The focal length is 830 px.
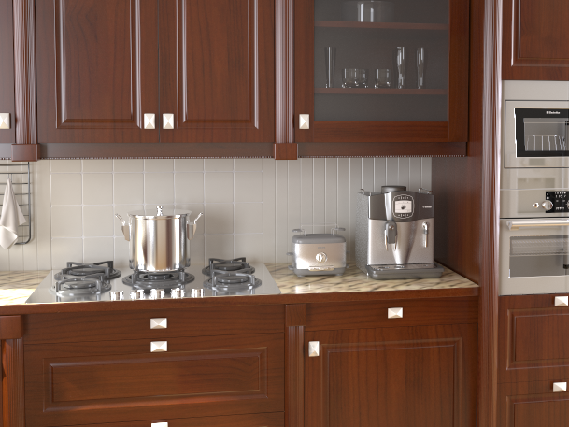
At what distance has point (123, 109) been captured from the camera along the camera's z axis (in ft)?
9.12

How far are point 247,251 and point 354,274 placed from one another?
0.49 meters

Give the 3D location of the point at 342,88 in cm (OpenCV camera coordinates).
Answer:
(20, -44, 287)

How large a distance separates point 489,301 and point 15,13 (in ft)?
6.02

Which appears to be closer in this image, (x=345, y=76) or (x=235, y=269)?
(x=345, y=76)

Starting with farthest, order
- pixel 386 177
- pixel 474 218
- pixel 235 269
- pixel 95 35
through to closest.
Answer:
pixel 386 177 → pixel 235 269 → pixel 474 218 → pixel 95 35

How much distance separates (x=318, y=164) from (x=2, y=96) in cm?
123

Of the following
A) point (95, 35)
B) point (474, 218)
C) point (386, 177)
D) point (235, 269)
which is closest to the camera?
point (95, 35)

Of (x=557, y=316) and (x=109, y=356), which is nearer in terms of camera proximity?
(x=109, y=356)

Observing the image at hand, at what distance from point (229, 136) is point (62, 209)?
819mm

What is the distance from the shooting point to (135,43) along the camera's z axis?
2.77 meters

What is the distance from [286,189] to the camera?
3345mm

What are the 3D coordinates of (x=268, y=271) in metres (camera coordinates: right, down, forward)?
(-0.06, 0.22, 3.16)

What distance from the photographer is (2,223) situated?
312 cm

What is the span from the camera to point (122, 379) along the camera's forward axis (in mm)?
2761

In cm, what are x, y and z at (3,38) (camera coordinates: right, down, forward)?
(-90, -57, 271)

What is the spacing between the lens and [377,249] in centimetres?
305

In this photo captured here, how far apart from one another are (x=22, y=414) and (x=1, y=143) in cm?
87

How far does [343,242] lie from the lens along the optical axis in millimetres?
3051

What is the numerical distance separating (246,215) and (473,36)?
3.73 feet

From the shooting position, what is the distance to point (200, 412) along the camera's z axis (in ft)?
9.21

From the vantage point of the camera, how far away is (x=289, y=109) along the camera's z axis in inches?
111
